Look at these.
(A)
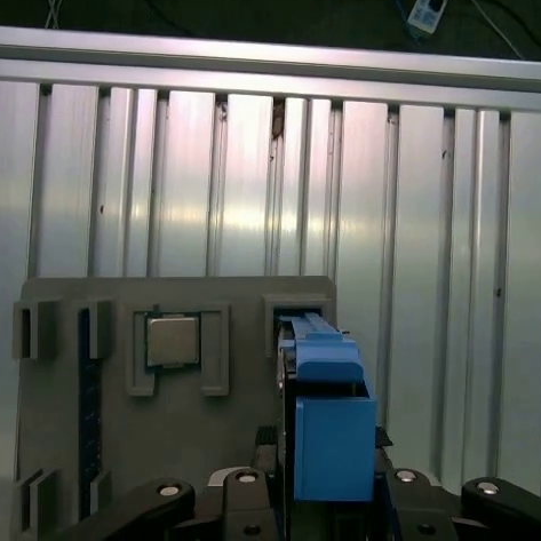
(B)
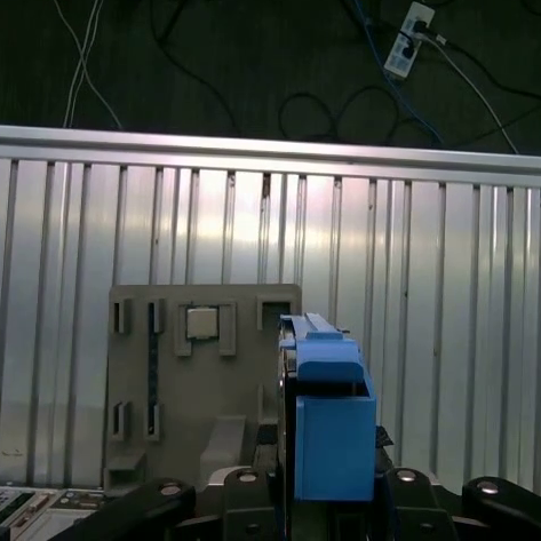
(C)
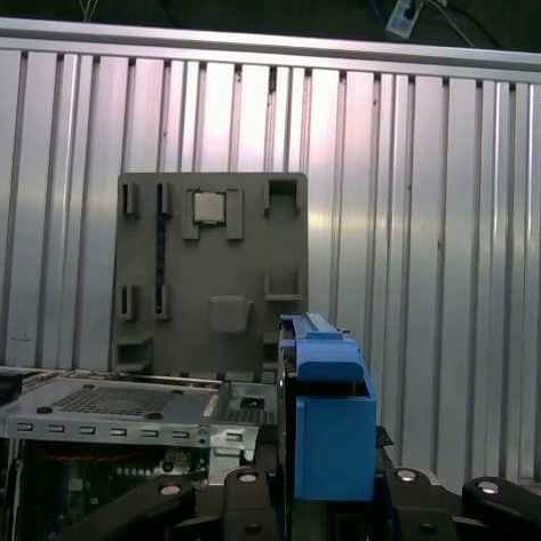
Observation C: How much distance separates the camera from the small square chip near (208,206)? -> approx. 489 millimetres
